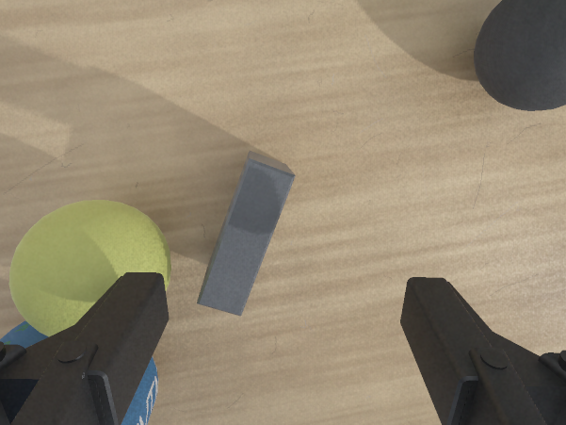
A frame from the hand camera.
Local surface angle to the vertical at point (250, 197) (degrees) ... 90
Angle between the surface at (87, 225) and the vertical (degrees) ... 33
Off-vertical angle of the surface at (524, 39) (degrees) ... 37
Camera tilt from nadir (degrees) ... 15
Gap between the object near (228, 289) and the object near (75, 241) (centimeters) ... 1.1
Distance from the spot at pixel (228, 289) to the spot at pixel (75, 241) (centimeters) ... 4.6
